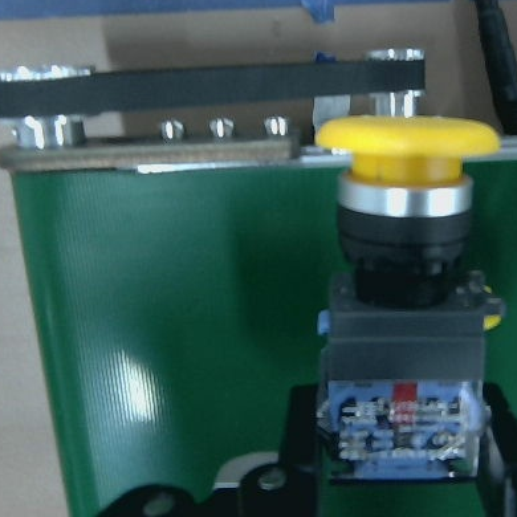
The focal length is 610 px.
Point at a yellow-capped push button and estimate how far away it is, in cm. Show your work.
Pixel: (397, 151)
Opposite edges: (343, 150), (492, 153)
Apparent span = √((492 - 343)² + (153 - 150)²) = 149 px
Physical span ≈ 3.2 cm
Distance = focal length · physical span / apparent span = 610 · 3.2 / 149 = 13.1 cm
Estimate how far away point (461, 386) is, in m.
0.136
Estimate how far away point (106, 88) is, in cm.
16.5
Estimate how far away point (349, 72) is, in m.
0.185
